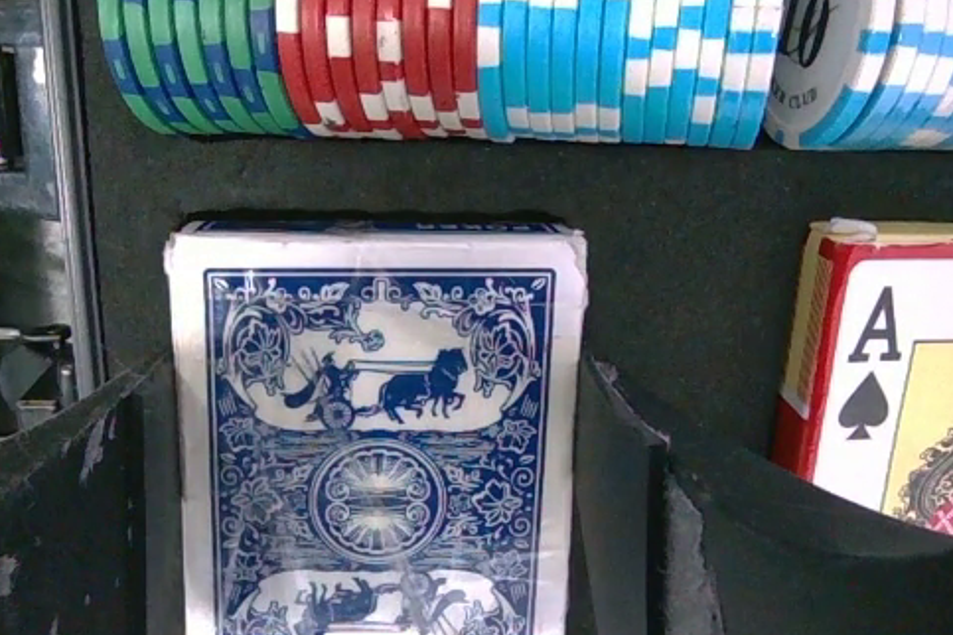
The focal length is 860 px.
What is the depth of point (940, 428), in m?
0.149
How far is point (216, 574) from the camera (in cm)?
14.1
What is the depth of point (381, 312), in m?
0.133
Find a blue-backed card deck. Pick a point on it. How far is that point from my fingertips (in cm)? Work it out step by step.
Where the fingertips would meet: pixel (386, 374), depth: about 14.9 cm
Blue-backed card deck: pixel (377, 338), depth: about 13.3 cm
Forward = object depth - fingertip depth = 13.3 - 14.9 = -1.6 cm
Right of the fingertips: about -0.1 cm
Down from the fingertips: about -0.7 cm
Straight-line distance = sqrt(forward^2 + right^2 + down^2) = sqrt((-1.6)^2 + (-0.1)^2 + (-0.7)^2) = 1.7 cm
